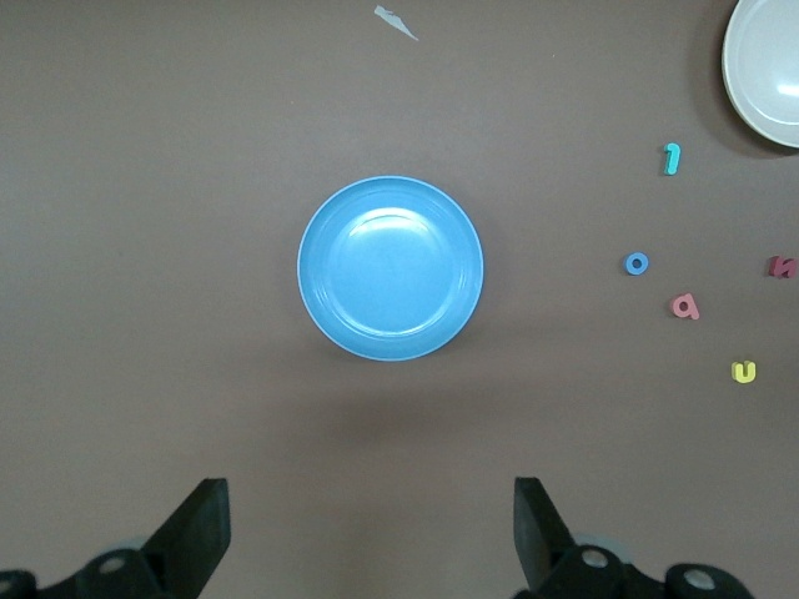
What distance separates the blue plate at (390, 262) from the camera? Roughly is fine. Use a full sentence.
Measured from the camera, the blue plate at (390, 262) is 53 centimeters away.
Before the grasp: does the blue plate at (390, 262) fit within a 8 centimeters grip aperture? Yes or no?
No.
